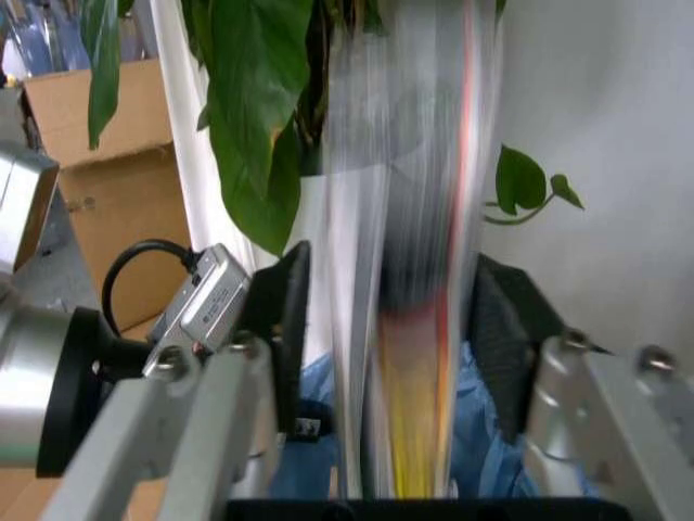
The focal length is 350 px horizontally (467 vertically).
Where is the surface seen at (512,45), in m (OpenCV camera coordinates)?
(0.356, -0.341, 0.726)

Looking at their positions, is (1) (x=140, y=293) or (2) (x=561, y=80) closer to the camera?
(2) (x=561, y=80)

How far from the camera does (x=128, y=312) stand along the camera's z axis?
1079mm

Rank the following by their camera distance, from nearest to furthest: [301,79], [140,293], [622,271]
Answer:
[301,79]
[622,271]
[140,293]

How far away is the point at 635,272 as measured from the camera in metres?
0.649

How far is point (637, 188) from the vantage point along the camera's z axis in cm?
61.8

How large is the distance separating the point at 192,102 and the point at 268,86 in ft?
1.914

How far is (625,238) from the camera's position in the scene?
65.0cm

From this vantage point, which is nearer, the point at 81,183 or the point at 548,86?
the point at 548,86

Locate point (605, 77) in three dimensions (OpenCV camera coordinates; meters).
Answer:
(0.470, -0.247, 0.616)

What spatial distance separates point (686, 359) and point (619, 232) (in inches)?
7.68

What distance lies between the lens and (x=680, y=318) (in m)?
0.612

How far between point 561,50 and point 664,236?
31.0cm

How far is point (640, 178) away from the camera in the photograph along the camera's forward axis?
24.07 inches

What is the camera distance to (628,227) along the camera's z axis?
64.1cm

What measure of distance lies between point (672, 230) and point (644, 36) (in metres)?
0.248

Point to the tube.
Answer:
(407, 326)

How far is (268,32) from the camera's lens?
35.3cm
